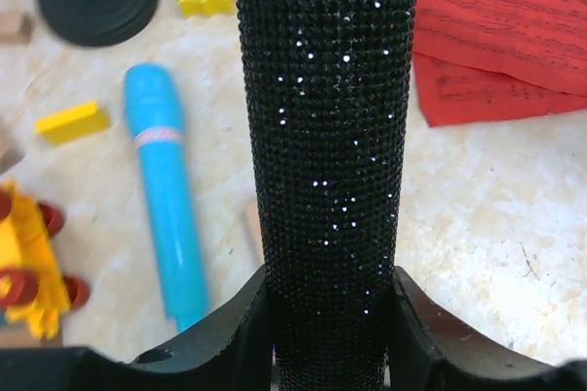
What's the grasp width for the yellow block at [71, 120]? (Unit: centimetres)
2.5
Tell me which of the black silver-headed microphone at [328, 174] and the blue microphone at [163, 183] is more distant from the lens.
blue microphone
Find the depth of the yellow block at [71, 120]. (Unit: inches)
13.1
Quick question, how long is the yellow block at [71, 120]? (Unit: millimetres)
55
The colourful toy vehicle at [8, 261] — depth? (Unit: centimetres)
27.4
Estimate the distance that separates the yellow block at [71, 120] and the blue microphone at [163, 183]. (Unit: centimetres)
10.4
